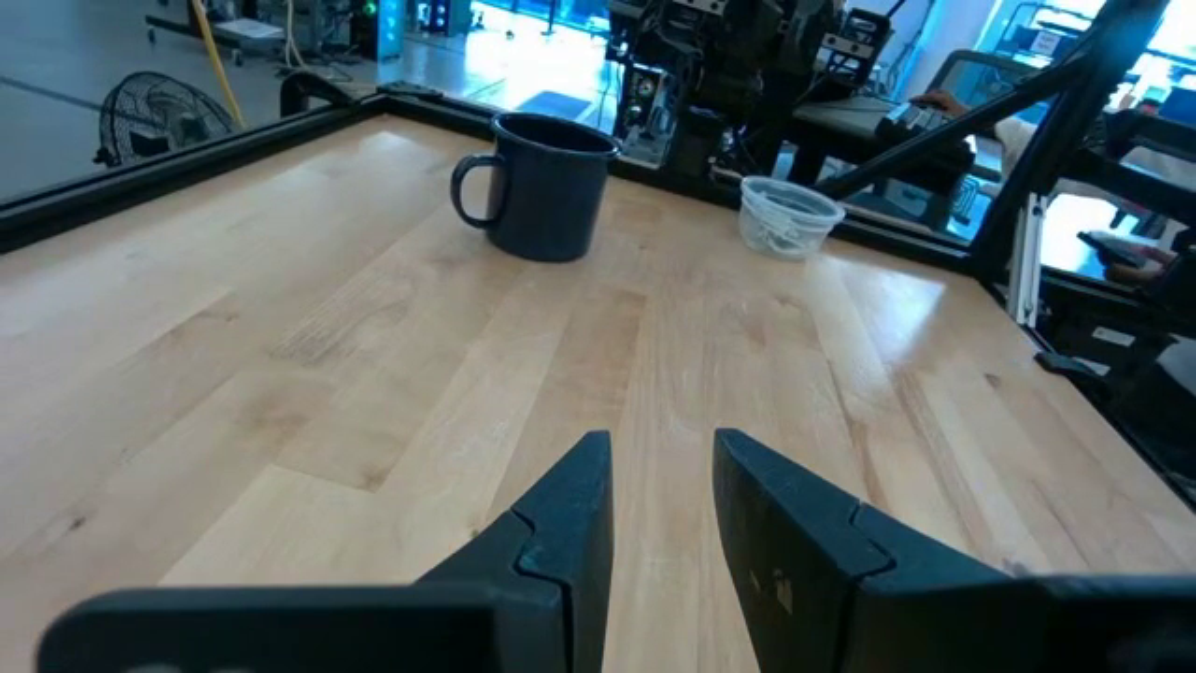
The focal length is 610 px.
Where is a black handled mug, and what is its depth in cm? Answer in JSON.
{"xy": [550, 157], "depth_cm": 43.1}
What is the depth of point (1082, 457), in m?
0.417
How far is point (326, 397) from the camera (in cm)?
29.8
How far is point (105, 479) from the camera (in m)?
0.230
